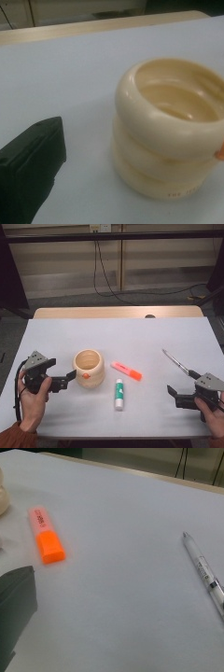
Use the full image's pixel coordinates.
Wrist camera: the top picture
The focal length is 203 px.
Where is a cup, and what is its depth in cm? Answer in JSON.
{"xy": [175, 126], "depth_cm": 12.6}
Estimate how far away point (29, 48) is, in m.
0.33
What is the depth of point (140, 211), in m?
0.18
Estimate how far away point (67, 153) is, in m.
0.21
